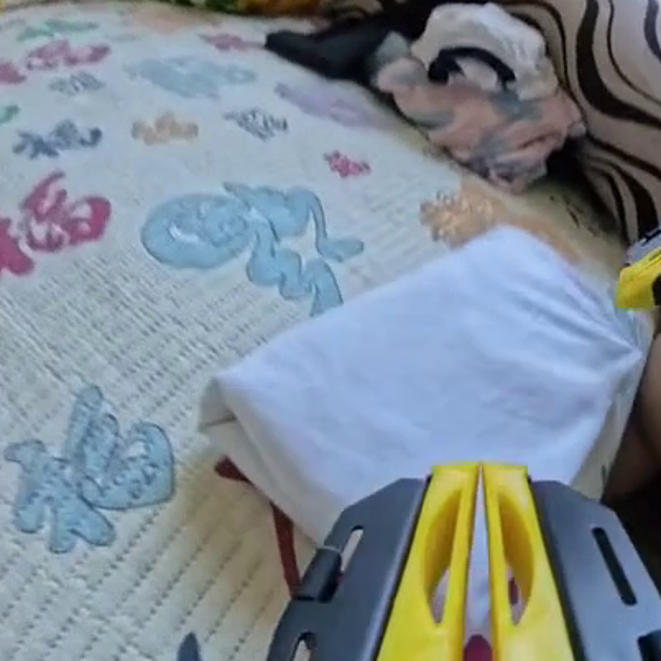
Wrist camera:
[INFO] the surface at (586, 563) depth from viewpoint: 6.9 cm
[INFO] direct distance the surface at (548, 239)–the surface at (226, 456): 39.6 cm
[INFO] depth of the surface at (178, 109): 45.0 cm
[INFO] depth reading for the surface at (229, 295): 28.8 cm
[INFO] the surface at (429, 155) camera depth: 52.0 cm
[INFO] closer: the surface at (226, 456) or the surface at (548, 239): the surface at (226, 456)
